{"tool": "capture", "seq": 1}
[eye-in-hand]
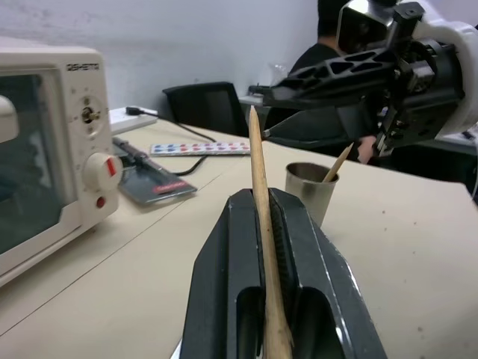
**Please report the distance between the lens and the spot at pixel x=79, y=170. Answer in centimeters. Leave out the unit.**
28.6

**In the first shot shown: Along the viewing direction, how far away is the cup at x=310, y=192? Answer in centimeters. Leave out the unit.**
36.7

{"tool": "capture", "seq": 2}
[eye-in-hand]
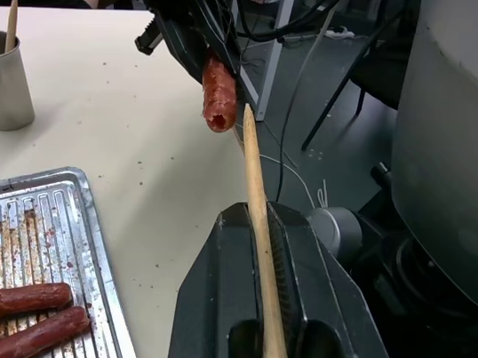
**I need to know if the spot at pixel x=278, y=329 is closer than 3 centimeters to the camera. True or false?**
false

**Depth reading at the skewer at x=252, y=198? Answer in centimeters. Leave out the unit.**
9.4

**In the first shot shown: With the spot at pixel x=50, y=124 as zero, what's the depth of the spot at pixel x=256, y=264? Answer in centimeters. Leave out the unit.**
-19.4

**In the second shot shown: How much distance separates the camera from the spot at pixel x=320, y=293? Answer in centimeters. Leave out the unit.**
6.2

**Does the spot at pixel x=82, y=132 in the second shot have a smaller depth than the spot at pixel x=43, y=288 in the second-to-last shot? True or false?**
false

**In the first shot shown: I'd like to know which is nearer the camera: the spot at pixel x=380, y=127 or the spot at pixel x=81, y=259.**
spot at pixel x=380, y=127

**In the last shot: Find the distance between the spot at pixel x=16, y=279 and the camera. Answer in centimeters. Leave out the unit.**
26.0

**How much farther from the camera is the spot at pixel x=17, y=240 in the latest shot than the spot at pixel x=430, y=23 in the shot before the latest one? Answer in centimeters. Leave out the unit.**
12.3

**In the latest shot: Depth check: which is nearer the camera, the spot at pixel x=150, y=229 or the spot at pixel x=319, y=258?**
spot at pixel x=319, y=258

